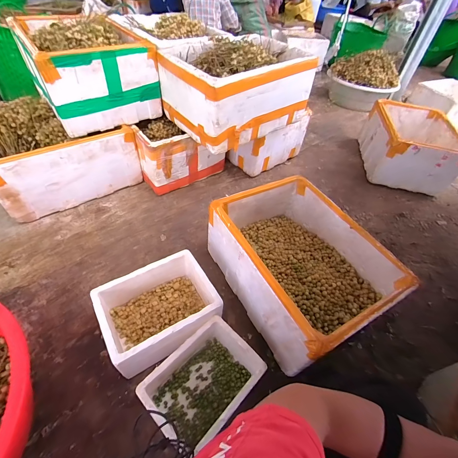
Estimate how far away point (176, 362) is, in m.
0.653
